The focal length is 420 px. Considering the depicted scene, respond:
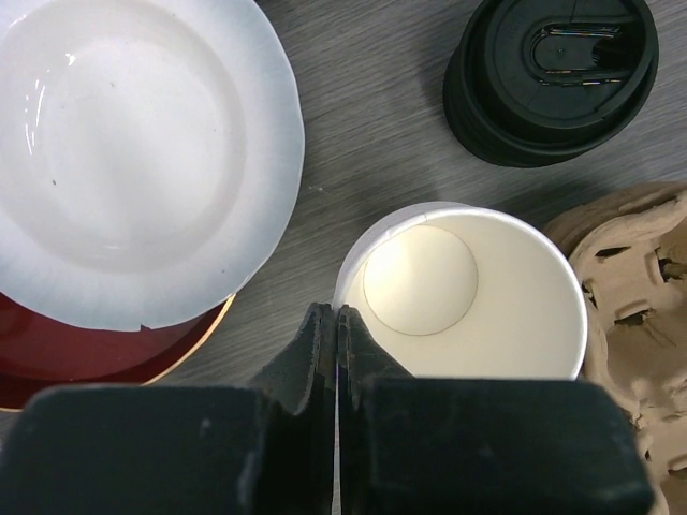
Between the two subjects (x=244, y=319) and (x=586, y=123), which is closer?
(x=586, y=123)

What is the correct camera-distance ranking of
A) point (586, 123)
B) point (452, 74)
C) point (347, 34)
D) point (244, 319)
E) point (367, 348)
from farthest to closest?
1. point (244, 319)
2. point (347, 34)
3. point (452, 74)
4. point (586, 123)
5. point (367, 348)

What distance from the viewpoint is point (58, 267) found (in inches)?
9.27

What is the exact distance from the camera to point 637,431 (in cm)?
21.7

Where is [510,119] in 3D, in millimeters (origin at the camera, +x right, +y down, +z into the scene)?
(76, -64, 191)

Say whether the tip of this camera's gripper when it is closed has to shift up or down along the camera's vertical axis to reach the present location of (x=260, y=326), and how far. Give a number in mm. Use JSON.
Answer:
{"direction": "down", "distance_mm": 27}

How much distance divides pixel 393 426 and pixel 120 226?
26.5 cm

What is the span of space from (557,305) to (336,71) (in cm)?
18.4

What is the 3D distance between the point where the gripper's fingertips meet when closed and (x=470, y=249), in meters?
0.077

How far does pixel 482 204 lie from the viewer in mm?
266

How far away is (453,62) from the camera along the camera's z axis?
215 millimetres

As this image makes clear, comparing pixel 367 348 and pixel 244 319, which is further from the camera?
pixel 244 319

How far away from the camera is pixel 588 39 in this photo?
0.184 m

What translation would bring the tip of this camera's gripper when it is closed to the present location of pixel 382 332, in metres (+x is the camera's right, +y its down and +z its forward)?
(0.022, 0.017, 0.054)

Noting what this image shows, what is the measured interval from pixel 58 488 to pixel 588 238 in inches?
8.26

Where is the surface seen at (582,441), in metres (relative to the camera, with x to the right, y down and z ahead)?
(0.018, 0.014, 0.032)

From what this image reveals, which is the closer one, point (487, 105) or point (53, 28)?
point (487, 105)

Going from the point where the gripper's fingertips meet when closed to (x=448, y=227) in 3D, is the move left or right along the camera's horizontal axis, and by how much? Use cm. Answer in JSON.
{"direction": "right", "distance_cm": 4.9}

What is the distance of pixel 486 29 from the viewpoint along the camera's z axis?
7.41 inches

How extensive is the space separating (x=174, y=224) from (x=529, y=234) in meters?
0.201

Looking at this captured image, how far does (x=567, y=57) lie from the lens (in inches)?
7.29

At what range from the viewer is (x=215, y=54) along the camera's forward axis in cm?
21.8

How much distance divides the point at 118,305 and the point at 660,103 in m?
0.341

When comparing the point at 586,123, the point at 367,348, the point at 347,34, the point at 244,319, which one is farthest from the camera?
the point at 244,319

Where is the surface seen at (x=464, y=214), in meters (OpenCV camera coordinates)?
(0.040, -0.015, 0.141)

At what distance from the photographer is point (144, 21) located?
22.2 centimetres

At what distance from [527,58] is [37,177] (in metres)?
0.273
